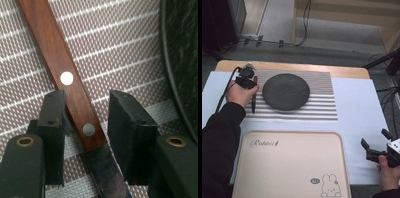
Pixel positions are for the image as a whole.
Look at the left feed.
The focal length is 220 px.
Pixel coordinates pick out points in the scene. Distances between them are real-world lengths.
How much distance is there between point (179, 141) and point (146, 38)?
0.073 meters

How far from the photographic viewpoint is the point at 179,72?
10.5 centimetres

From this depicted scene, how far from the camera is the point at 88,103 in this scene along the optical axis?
0.107 metres

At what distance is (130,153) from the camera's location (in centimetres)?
7.8

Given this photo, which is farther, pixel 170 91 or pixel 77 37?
pixel 77 37

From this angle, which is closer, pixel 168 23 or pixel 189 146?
pixel 189 146

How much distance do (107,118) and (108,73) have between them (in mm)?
25

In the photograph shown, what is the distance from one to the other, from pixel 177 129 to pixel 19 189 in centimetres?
9.6

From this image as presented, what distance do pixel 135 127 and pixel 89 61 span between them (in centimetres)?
5.8

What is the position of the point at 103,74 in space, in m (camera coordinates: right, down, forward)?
(0.002, -0.013, 0.121)

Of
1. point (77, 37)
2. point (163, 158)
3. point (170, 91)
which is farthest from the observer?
point (77, 37)

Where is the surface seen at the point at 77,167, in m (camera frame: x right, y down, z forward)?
(-0.011, 0.035, 0.110)

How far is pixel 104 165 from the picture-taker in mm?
108

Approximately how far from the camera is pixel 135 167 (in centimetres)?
8.0

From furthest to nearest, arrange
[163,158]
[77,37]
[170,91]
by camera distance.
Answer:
1. [77,37]
2. [170,91]
3. [163,158]

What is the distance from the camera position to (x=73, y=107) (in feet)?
0.346

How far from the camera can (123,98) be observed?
0.091 meters

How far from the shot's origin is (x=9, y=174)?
0.053 m

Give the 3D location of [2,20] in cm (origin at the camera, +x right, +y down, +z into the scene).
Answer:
(-5.4, -4.4, 11.6)

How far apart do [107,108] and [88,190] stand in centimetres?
4.3

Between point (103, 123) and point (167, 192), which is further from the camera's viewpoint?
point (103, 123)

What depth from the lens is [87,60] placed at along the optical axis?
12.1cm

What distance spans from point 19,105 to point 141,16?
86 mm
